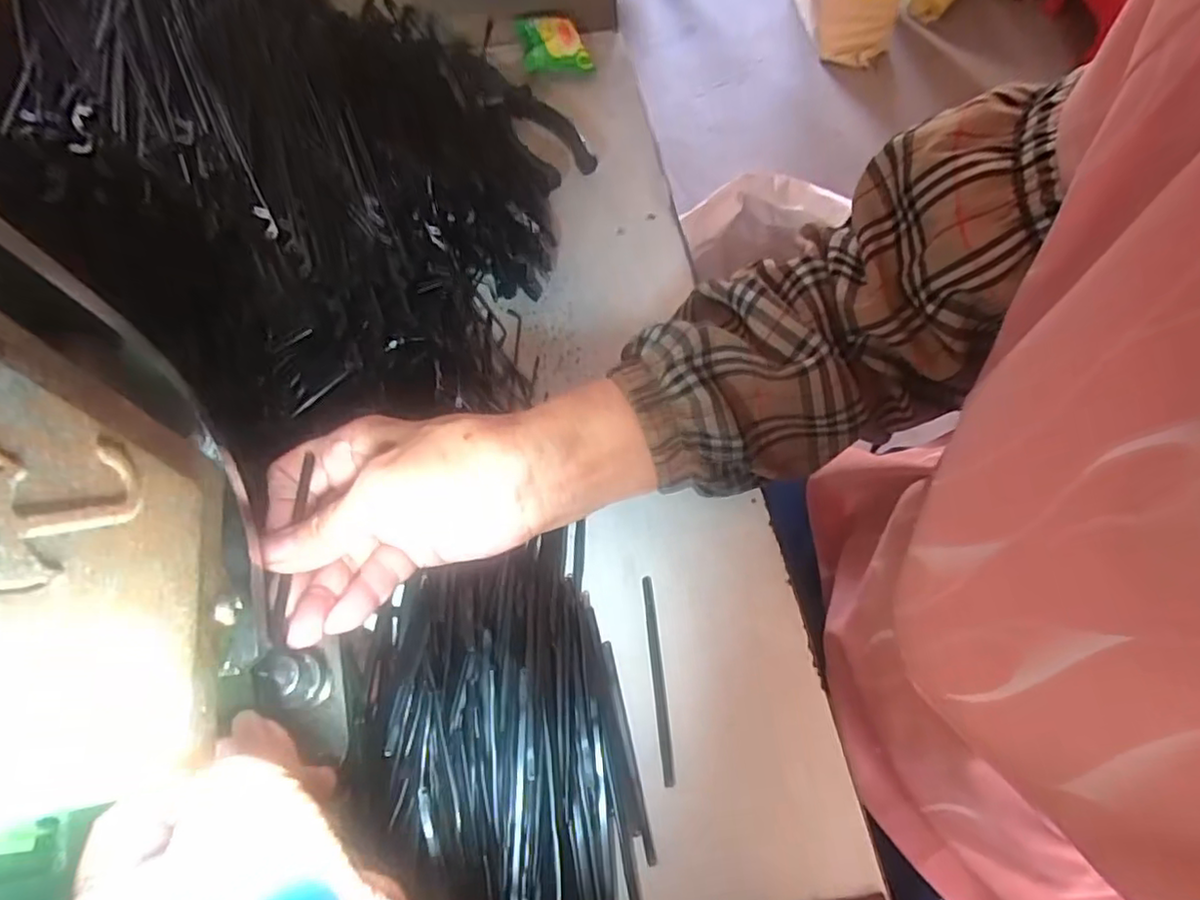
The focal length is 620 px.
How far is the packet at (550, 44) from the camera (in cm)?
47.5
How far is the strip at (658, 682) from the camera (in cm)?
30.3
